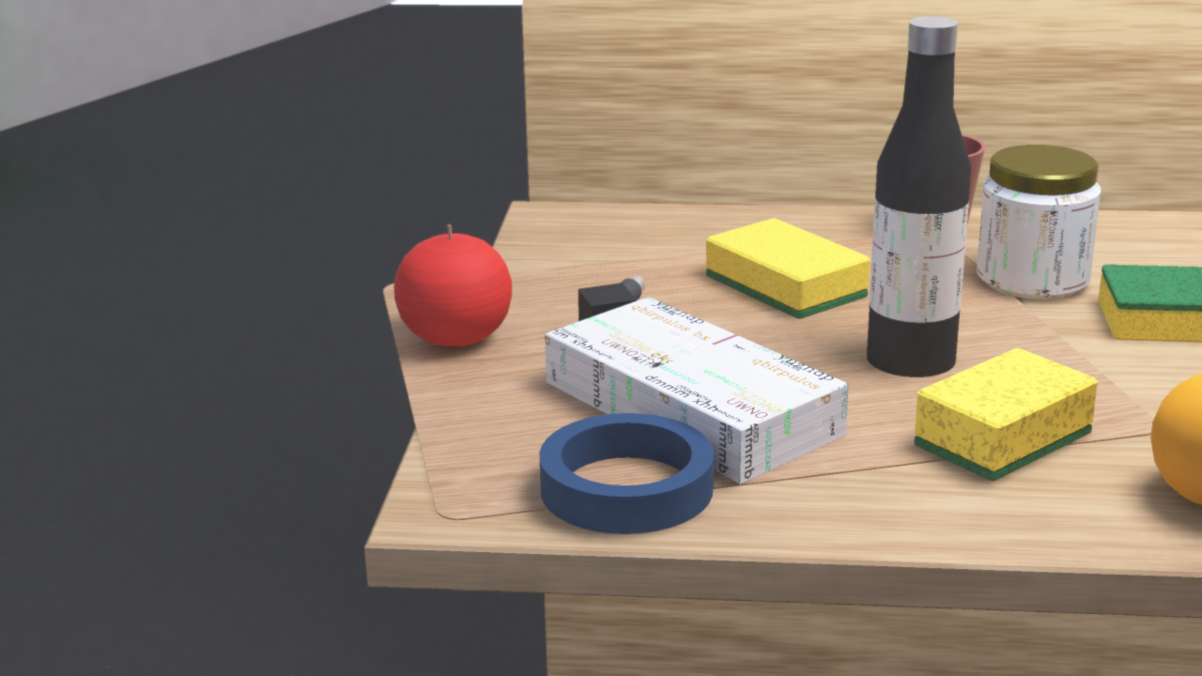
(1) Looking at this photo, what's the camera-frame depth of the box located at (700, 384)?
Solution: Approx. 39.4 in
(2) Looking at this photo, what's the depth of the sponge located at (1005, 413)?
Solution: Approx. 37.6 in
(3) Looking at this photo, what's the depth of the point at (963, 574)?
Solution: Approx. 34.7 in
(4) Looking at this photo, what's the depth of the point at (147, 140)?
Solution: Approx. 167.0 in
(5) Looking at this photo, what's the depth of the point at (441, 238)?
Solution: Approx. 44.4 in
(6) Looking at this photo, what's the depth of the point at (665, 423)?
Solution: Approx. 38.6 in
